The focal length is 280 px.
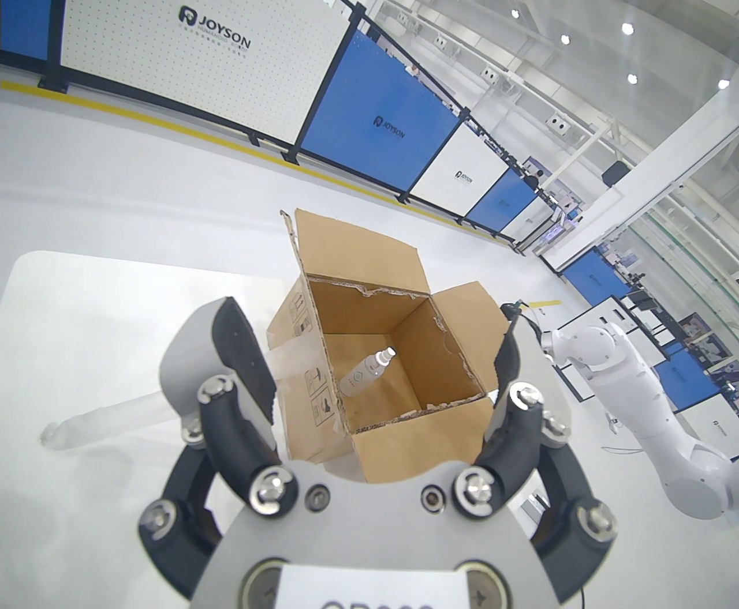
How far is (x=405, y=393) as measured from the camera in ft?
1.948

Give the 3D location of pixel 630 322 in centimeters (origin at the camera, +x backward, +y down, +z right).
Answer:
(-225.5, 15.3, 219.8)

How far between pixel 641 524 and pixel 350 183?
404.0 centimetres

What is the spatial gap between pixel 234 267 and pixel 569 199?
219.07 inches

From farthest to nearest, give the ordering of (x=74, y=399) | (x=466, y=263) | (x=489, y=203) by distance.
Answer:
1. (x=489, y=203)
2. (x=466, y=263)
3. (x=74, y=399)

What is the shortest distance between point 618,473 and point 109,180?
4283mm

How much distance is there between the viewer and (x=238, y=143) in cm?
201.5

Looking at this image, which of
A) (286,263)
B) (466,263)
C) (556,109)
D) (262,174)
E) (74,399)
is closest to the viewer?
(74,399)

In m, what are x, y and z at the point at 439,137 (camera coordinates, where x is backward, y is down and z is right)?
(-2.670, -1.653, 0.640)

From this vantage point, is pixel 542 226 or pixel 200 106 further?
pixel 542 226

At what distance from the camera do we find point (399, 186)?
2.987 metres

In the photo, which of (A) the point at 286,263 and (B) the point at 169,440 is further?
(A) the point at 286,263

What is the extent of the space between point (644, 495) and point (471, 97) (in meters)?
6.071

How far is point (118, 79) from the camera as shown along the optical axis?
1.457 meters

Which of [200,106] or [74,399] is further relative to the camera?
[200,106]

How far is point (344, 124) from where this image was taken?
223.0 centimetres

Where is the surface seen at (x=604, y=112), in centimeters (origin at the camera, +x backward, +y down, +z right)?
(-432.2, -328.1, 391.1)

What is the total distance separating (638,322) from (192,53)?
12.358 ft

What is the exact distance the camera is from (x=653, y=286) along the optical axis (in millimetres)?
4546

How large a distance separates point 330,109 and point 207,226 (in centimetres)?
141.7

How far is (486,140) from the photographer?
9.575ft

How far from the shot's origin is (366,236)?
53.9 cm

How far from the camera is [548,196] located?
13.389 feet
